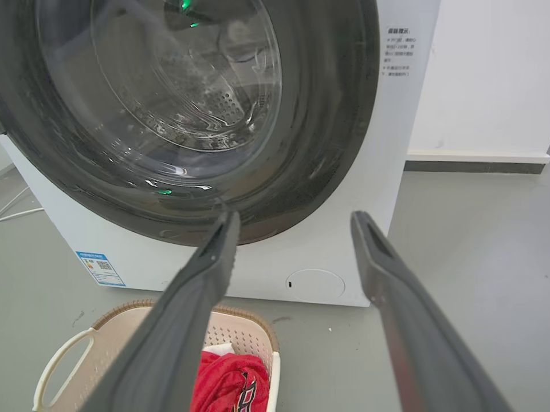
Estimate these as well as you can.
The depth at the white wall near (497, 86) is 788 mm.
The basket near (107, 338) lies at roughly 477 mm from the camera.
For the spot at (443, 237) versus the spot at (365, 331), the deeper object is the spot at (443, 237).
Between the spot at (61, 163) and the spot at (180, 373), the one more in the foreground is the spot at (180, 373).
The z-distance from the camera to the spot at (352, 376) is 489 mm.
Measured from the camera, the farther of the spot at (225, 362) and the spot at (110, 41) is the spot at (225, 362).
Measured point to point, the basket near (107, 338) and the spot at (352, 376) are 420 mm apart.
